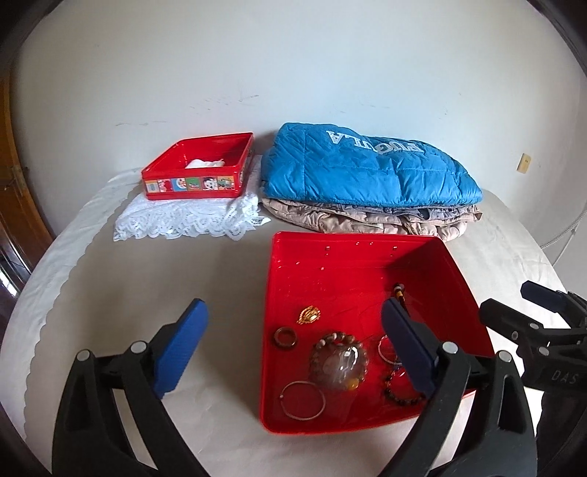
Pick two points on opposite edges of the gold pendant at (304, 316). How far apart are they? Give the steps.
Physical size ≈ 3.1 cm
Edge pixels: (296, 321), (319, 310)
Size in the image = √((319 − 296)² + (321 − 310)²) = 25 px
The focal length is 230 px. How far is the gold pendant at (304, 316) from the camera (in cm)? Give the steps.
Depth = focal length × physical size / size in the image = 230 × 3.1 / 25 = 28.5 cm
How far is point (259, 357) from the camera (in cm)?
22.6
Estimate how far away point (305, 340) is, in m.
0.25
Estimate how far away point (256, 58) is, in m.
0.43
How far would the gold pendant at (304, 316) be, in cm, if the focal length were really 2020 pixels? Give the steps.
Depth = focal length × physical size / size in the image = 2020 × 3.1 / 25 = 250.5 cm
